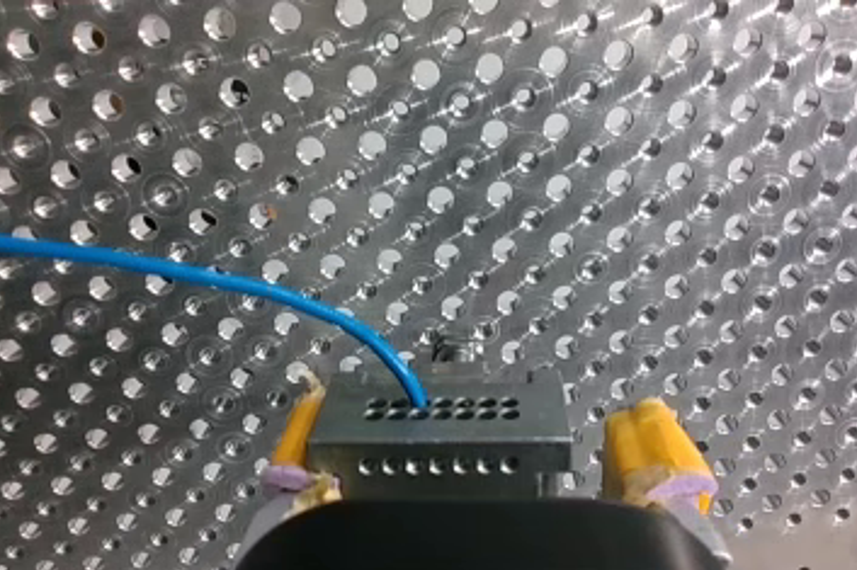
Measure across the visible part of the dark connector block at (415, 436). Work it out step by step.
Real span ≈ 4.7 cm
Edges: (309, 436), (571, 436)
Apparent span = 571 − 309 = 262 px
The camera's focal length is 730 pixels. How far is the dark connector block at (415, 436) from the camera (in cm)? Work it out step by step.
Depth = focal length × real span ÷ apparent span = 730 × 4.7 ÷ 262 = 13.1 cm
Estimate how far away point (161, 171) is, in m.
0.239
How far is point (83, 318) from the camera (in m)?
0.261
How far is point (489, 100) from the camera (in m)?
0.233
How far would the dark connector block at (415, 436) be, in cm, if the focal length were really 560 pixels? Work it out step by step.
Depth = focal length × real span ÷ apparent span = 560 × 4.7 ÷ 262 = 10.0 cm
